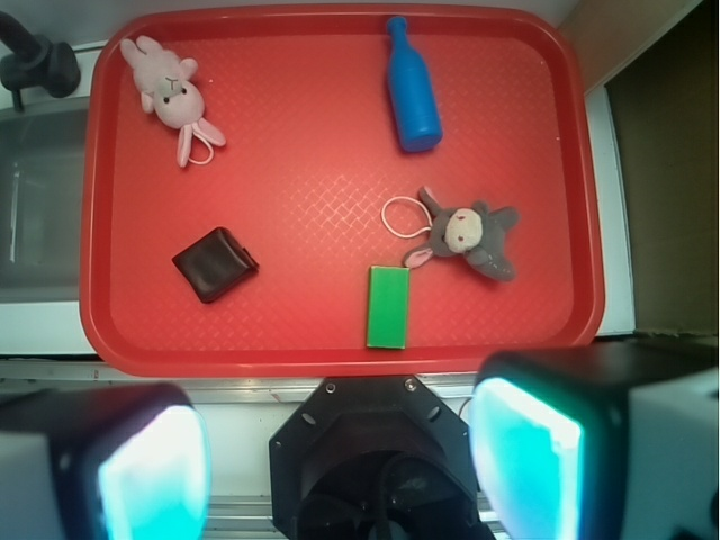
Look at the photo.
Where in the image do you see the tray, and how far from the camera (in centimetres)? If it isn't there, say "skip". (338, 357), 28 centimeters
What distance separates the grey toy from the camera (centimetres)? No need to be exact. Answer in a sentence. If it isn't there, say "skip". That's 26 centimeters.
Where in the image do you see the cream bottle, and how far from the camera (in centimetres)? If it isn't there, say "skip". skip
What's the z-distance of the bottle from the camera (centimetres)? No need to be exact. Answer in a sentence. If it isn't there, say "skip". I'd estimate 28 centimeters.
